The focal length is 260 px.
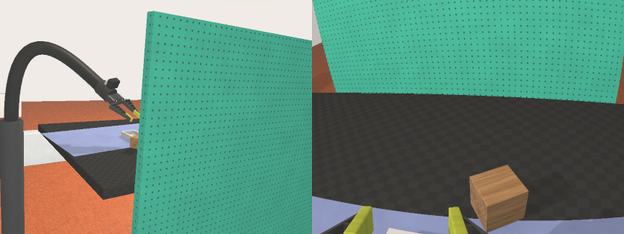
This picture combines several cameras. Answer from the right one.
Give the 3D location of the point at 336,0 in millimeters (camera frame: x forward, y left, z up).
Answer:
(573, 343, 318)

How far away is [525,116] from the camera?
38.4 cm

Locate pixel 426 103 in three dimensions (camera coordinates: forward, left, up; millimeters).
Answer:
(445, 73, 25)

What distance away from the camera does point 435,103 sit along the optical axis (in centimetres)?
44.3

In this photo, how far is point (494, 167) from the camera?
290 mm

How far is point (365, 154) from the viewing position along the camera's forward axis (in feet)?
1.058

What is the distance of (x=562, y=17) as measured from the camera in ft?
1.629

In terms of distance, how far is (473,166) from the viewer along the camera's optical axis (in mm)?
293

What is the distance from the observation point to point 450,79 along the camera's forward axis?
63.0 cm

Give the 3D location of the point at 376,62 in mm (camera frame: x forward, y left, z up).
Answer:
(649, 245, 148)

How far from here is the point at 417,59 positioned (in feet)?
2.036

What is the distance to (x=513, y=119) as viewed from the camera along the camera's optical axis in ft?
1.242
